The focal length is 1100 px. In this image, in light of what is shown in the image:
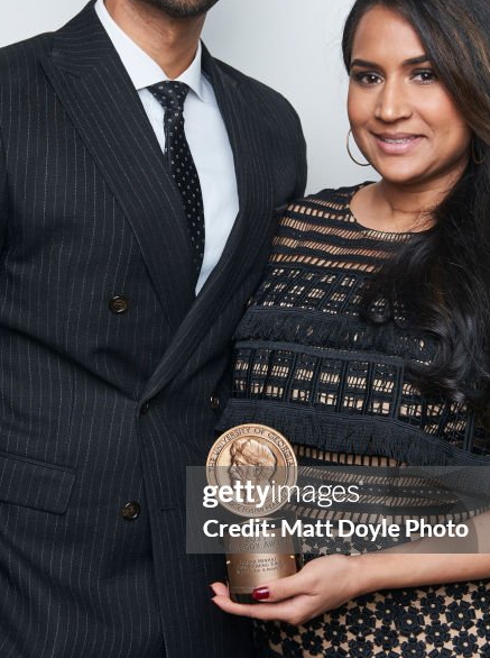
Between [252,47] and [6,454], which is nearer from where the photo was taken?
[6,454]

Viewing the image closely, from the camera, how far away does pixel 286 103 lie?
2732 mm

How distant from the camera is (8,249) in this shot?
2.06 meters

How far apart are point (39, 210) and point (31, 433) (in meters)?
0.42

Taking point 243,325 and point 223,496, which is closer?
point 223,496

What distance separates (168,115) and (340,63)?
111 centimetres

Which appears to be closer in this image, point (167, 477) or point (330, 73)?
point (167, 477)

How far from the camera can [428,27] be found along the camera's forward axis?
7.46 feet

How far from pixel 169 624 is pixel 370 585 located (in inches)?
15.2

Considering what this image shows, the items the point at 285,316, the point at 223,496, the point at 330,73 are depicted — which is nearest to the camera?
the point at 223,496

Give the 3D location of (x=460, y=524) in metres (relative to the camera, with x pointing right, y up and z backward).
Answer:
(0.43, -0.39, -2.22)

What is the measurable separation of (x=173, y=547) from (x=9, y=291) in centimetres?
58

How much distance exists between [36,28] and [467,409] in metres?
1.73

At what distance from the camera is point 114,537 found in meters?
2.07

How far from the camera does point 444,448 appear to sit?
7.16 feet

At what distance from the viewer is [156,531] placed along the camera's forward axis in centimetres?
209

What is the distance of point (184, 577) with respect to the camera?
2142mm

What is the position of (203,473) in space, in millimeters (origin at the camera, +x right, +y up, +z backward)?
(-81, -279, -2142)

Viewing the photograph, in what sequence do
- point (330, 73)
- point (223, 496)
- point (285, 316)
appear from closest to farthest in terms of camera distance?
1. point (223, 496)
2. point (285, 316)
3. point (330, 73)

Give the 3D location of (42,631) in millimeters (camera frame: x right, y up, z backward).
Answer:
(-370, -551, -2012)

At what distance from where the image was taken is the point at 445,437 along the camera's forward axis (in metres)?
2.20

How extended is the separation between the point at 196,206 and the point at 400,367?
0.52 m

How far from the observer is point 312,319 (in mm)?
2281
